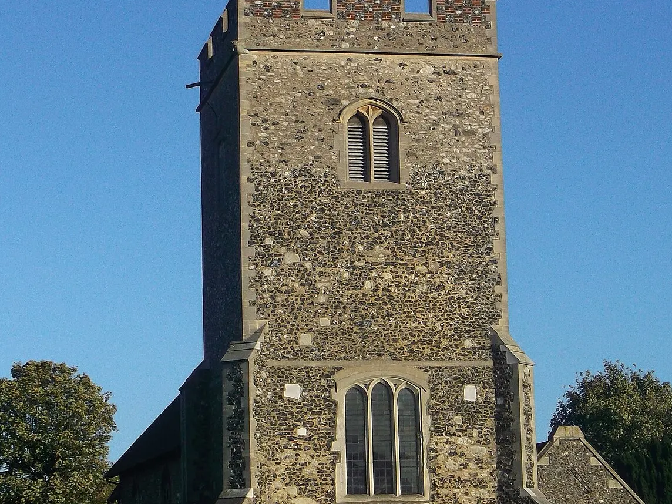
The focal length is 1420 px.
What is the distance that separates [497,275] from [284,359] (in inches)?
203

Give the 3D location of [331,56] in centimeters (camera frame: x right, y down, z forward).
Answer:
(-11, -442, 3186)

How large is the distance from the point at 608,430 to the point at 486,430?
33937mm

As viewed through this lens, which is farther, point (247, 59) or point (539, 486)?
point (539, 486)

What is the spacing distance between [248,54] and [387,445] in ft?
30.1

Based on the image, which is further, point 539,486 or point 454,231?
point 539,486

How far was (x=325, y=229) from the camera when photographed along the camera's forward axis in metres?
31.1

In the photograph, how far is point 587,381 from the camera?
2654 inches

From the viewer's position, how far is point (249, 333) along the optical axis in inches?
1194

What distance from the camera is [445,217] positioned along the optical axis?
31576 mm

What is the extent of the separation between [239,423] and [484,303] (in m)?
6.07

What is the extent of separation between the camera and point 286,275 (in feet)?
101

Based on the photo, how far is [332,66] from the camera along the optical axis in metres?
31.8

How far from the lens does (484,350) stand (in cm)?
3093

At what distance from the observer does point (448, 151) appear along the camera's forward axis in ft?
105

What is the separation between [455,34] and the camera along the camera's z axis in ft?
106

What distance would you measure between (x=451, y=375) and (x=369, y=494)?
315cm

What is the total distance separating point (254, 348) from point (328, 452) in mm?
2702

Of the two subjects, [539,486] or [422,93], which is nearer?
[422,93]

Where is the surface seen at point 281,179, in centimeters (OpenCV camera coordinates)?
(-120, -160, 3121)

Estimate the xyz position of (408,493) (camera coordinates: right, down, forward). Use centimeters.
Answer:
(153, 510, 3001)
